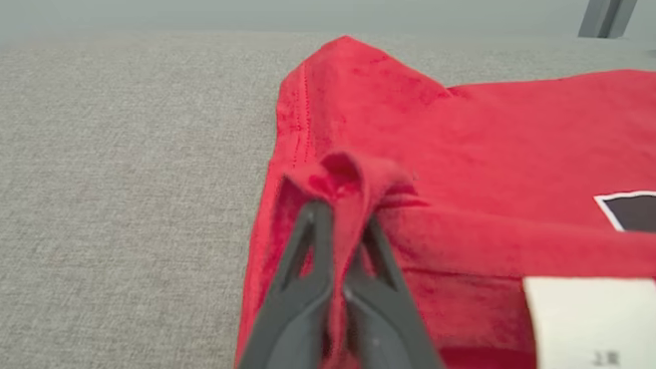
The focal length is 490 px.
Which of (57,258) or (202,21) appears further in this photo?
(202,21)

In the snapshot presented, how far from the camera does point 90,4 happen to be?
640 millimetres

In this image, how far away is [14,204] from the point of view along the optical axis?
217 mm

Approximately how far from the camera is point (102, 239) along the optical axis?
198mm

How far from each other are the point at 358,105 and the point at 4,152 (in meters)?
0.180

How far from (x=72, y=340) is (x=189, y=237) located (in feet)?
0.176

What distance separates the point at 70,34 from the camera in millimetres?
388

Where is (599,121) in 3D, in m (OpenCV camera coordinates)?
(0.138, -0.032, 0.241)

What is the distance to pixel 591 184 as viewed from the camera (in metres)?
0.206

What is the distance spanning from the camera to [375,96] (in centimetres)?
24.1

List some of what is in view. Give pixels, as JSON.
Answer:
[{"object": "white care label", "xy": [597, 357]}]

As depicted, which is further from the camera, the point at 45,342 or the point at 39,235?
the point at 39,235

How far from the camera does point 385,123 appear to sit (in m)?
0.234

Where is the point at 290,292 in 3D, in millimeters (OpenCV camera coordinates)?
(-6, 18, 80)

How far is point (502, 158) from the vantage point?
219 millimetres

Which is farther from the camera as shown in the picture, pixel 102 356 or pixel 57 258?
pixel 57 258

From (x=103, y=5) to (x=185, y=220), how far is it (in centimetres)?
55.5

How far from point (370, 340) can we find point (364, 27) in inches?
24.04
